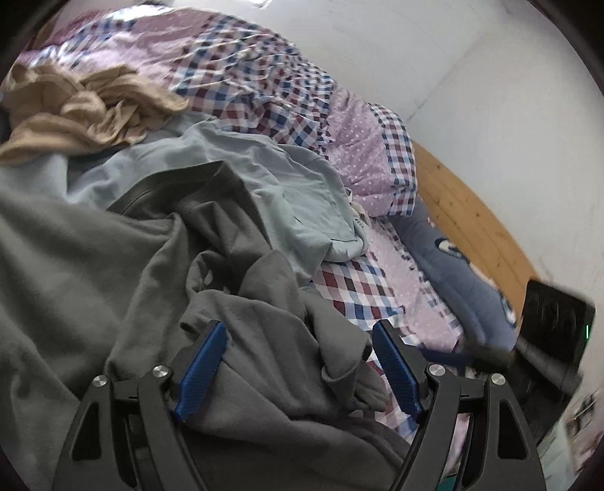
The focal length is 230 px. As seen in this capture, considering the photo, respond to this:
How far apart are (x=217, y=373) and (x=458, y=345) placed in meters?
0.19

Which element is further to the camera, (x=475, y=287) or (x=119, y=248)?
(x=475, y=287)

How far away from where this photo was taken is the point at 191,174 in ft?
0.67

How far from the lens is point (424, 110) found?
1147 millimetres

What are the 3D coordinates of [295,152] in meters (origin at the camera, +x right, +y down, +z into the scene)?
(-0.005, -0.256, 0.499)

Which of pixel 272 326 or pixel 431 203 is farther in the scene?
pixel 431 203

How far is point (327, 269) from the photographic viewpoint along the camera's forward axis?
1.129ft

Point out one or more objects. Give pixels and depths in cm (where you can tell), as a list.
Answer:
- checked bedspread (354,287): 36.9 cm
- pale blue-green garment (302,196): 44.0 cm
- dark grey garment (113,271): 11.2 cm
- tan garment (87,110)

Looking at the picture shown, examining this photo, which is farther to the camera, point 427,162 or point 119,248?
point 427,162

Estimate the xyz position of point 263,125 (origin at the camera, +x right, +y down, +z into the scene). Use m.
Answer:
(-0.086, -0.348, 0.517)

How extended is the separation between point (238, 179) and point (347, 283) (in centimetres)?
23.2

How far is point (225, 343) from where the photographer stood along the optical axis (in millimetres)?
110

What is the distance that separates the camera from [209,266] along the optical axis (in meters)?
0.19

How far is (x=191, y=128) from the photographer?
29.3 cm

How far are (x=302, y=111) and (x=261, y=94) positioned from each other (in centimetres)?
17.6

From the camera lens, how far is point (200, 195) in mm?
206

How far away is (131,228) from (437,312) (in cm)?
70.0

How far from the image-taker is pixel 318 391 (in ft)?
0.40
